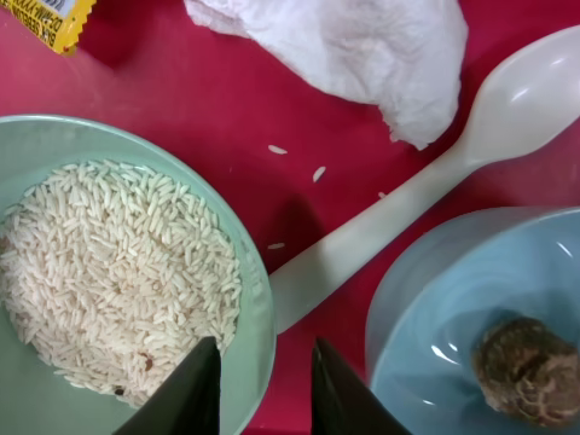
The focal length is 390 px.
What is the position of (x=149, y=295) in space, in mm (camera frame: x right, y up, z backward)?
(-51, -28, -139)

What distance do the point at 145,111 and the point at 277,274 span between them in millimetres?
77

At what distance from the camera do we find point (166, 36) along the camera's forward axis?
132mm

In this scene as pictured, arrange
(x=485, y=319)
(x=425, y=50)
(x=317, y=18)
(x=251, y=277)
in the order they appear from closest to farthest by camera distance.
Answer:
(x=425, y=50)
(x=317, y=18)
(x=251, y=277)
(x=485, y=319)

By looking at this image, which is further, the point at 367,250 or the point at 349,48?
the point at 367,250

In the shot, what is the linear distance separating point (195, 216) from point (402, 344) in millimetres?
98

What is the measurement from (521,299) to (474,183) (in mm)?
52

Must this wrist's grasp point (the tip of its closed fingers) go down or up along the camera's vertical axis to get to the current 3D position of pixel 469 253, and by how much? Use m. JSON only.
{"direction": "up", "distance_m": 0.025}

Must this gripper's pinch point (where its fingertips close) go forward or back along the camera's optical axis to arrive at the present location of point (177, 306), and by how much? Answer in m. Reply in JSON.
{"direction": "forward", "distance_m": 0.044}

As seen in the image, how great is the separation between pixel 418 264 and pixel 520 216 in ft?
0.104

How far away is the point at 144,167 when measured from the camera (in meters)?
0.135

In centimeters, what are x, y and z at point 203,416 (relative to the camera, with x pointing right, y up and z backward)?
(-1.7, -3.9, -7.5)

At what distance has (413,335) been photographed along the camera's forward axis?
0.162 meters

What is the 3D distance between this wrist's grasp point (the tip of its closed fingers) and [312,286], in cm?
5.7

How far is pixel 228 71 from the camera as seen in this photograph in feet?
0.445

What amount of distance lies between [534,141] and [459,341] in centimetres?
8.3

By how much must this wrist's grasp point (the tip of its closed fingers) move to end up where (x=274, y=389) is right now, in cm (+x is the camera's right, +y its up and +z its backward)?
(0.0, -4.0, -7.3)

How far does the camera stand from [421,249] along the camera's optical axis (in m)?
0.138

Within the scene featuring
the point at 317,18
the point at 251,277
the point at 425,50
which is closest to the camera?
the point at 425,50

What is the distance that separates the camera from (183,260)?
139mm

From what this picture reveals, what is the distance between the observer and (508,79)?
0.131m

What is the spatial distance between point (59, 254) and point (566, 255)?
18.9 cm

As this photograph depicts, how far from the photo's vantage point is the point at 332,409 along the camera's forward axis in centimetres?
6.8

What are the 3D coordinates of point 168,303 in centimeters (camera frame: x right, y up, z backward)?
(-4.4, -3.1, -13.8)

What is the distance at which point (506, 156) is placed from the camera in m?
0.139

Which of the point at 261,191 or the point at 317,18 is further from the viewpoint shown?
the point at 261,191
